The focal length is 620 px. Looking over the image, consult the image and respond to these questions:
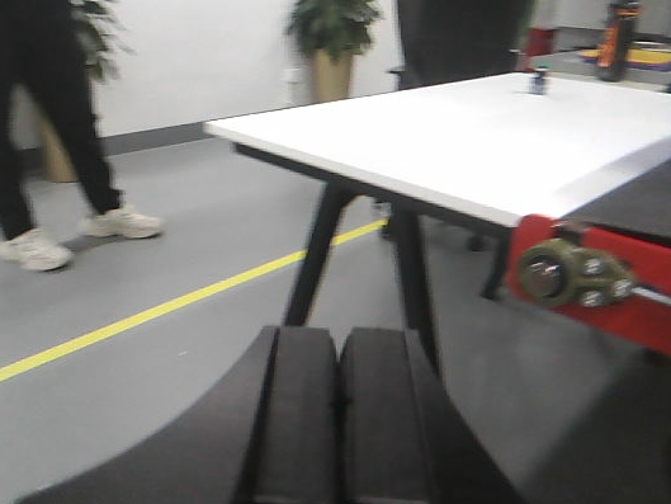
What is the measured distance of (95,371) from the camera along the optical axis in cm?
160.4

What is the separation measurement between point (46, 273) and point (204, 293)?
564 millimetres

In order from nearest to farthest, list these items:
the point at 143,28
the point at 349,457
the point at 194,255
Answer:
the point at 349,457
the point at 194,255
the point at 143,28

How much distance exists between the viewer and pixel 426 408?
95 millimetres

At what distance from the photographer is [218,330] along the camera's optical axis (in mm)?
1805

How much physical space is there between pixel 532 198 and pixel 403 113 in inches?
18.83

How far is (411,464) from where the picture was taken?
0.270 feet

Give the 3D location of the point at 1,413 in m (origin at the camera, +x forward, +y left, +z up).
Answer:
(1.445, 0.767, -0.371)

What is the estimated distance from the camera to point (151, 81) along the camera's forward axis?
326.2 cm

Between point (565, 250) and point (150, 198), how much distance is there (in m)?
2.388

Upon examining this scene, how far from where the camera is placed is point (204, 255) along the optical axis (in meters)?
2.257

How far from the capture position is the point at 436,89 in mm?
1499

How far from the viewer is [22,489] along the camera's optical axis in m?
1.263

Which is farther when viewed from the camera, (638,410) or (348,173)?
(638,410)

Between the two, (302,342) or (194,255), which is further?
(194,255)

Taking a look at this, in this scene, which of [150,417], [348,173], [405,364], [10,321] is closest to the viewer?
[405,364]

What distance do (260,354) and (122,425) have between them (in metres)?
1.446

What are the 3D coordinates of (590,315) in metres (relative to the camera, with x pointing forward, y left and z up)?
(0.611, -0.246, -0.061)

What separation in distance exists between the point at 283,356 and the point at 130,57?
3.410 metres

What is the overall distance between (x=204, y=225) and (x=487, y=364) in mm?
1290

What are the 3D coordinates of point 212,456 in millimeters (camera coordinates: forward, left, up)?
(77, 15, -25)

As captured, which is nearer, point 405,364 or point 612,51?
point 405,364

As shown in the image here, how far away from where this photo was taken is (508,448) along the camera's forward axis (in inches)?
56.50
